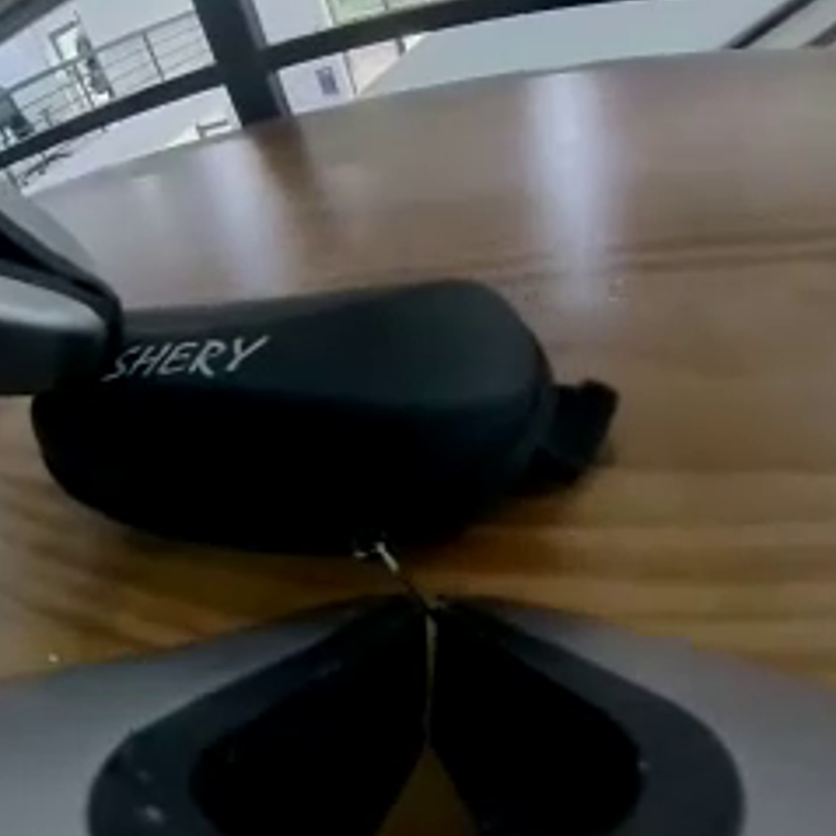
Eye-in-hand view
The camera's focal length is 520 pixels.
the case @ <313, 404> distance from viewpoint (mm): 108
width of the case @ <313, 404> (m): 0.060
